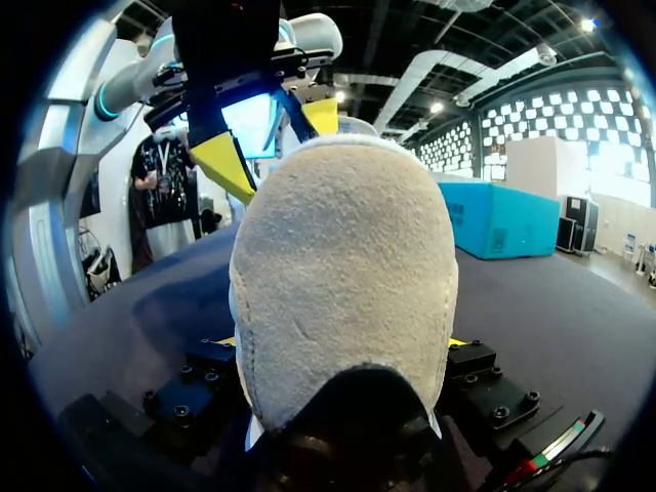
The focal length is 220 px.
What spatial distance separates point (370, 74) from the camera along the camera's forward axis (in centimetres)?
387.0

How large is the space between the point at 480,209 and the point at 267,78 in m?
0.39

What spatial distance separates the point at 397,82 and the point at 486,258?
5.60 m

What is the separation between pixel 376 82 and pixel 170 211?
5403 millimetres

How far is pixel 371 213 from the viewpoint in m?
0.05

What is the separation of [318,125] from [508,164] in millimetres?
6433

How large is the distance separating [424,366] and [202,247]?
0.50m

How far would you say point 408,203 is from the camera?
52 mm

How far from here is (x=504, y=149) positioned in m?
4.10

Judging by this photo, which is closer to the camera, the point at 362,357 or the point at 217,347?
the point at 362,357

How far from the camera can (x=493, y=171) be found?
4.67 metres

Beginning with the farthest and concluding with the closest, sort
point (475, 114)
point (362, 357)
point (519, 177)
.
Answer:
point (475, 114), point (519, 177), point (362, 357)

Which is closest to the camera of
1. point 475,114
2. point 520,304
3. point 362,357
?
point 362,357

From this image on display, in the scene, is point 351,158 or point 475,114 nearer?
point 351,158

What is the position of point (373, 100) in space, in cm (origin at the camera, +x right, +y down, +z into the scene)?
(95.4, -460.5, 536.5)

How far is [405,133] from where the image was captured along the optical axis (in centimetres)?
653.4

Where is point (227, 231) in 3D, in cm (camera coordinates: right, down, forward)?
(-35.4, -6.4, 59.4)

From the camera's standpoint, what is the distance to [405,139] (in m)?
6.65

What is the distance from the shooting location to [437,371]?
0.06m

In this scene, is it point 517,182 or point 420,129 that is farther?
point 420,129

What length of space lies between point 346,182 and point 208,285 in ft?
0.88

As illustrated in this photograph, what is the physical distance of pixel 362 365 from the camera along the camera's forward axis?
0.158 feet

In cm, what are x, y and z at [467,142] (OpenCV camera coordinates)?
(385.6, -334.9, 519.4)
